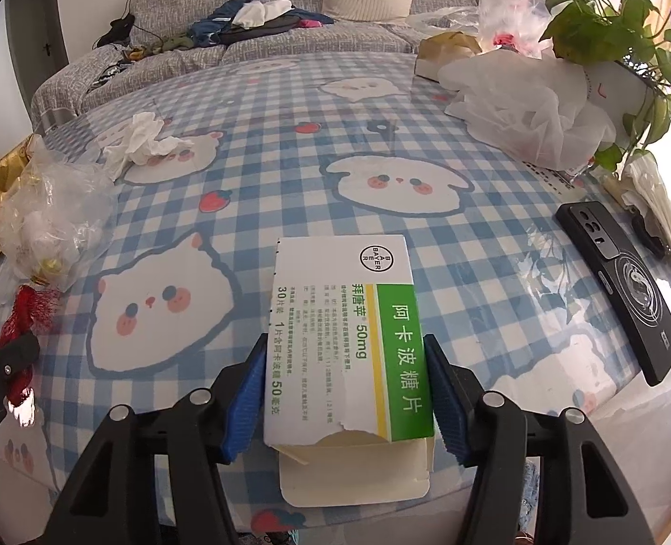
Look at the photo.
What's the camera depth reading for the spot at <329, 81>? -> The camera is 0.325m from the spot at <329, 81>.
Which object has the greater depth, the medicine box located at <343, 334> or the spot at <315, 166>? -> The spot at <315, 166> sits farther back.
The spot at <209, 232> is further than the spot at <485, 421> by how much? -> The spot at <209, 232> sits 0.107m further back.
